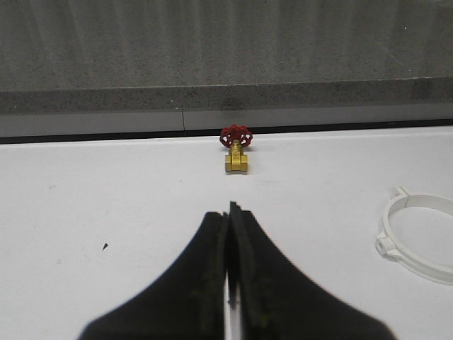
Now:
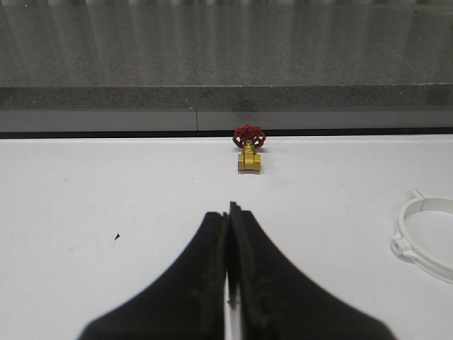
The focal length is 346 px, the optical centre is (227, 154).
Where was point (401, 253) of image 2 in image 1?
[385, 252]
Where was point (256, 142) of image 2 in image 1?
[243, 141]
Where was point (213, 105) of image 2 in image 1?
[199, 104]
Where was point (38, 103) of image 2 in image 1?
[20, 107]
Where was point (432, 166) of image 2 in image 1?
[416, 160]
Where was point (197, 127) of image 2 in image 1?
[183, 127]
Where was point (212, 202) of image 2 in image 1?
[201, 205]
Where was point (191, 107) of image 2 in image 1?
[177, 107]
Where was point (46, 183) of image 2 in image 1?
[32, 191]
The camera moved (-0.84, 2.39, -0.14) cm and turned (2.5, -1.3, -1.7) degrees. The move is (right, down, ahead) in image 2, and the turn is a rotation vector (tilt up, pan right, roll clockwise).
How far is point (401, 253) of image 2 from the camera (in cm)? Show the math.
Same point in image 1: (385, 252)
Lens distortion: small
Corrected for the turn = (385, 252) rotated by (-2.5, 1.3, 1.7) degrees = (394, 275)
Disparity in y = 275 - 253 = 22 px
Pixels from centre = 275 - 154 = 121 px
Depth = (focal length * move down - pixels from centre * move ahead) / disparity = (346 * 2.39 - 121 * (-0.14)) / 22 = (826.94 - (-16.94)) / 22 = 843.88 / 22 = 38.4 cm
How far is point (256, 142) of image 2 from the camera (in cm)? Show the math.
Same point in image 1: (243, 141)
Lens distortion: small
Corrected for the turn = (243, 141) rotated by (-2.5, 1.3, 1.7) degrees = (251, 157)
Disparity in y = 157 - 142 = 15 px
Pixels from centre = 157 - 154 = 3 px
Depth = (focal length * move down - pixels from centre * move ahead) / disparity = (346 * 2.39 - 3 * (-0.14)) / 15 = (826.94 - (-0.42)) / 15 = 827.36 / 15 = 55.2 cm
